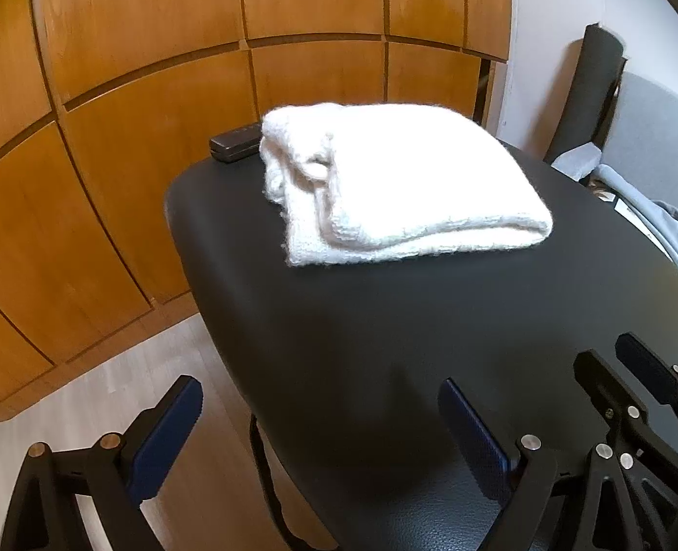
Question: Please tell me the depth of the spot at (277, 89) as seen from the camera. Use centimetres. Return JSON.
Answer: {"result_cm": 58.2}

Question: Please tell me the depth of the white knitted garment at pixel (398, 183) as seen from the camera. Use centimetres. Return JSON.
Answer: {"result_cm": 20.5}

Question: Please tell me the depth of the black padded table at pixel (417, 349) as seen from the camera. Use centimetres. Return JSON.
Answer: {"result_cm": 19.0}

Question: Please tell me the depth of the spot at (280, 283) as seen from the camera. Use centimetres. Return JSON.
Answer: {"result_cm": 22.7}

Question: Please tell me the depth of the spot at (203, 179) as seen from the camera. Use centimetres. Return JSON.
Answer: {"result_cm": 34.8}

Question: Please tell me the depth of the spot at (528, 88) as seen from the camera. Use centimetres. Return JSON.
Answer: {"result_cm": 100.3}

